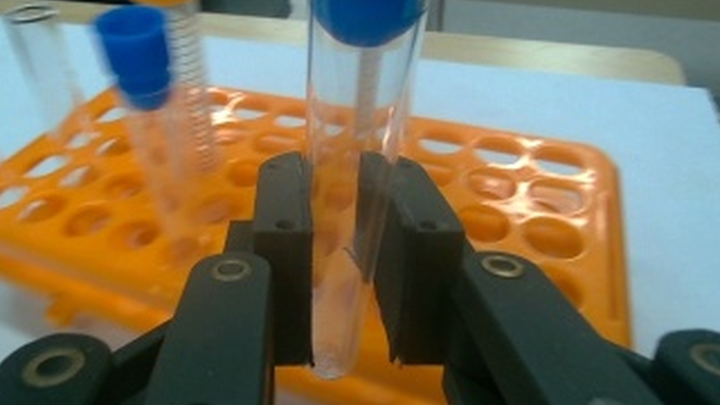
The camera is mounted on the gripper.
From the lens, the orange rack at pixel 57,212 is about 19.5 centimetres away.
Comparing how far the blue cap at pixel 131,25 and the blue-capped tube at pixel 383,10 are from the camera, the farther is the blue cap.
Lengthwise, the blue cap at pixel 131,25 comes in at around 2.2 centimetres.
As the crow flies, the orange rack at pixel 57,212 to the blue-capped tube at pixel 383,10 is 18.1 centimetres.
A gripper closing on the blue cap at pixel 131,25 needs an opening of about 1.3 centimetres.
